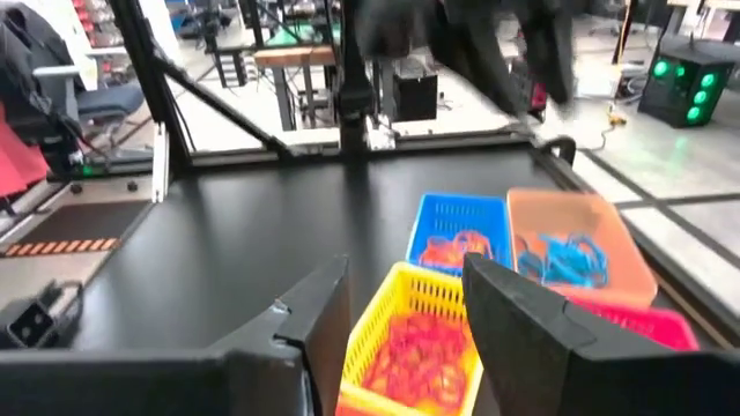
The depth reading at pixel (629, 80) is one hundred forty-seven inches.
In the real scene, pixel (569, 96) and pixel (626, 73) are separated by one hundred seventy-eight inches, point to point.
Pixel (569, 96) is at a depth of nine inches.
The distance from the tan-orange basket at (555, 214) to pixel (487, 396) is eleven inches.
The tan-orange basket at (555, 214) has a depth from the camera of twenty inches.
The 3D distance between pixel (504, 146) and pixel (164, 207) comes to twenty-seven inches.
